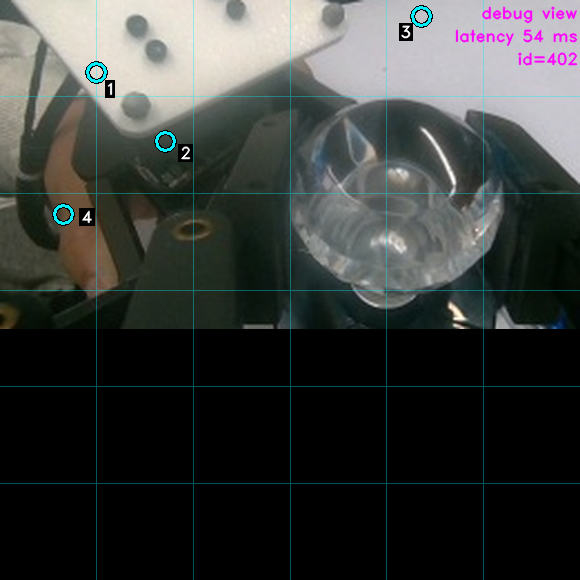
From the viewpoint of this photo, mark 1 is 10.5 centimeters away.
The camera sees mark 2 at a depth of 15.2 centimeters.
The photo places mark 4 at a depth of 17.7 centimeters.
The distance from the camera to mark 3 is 46.3 centimeters.
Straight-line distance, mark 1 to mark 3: 41.7 centimeters.
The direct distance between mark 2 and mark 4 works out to 5.3 centimeters.
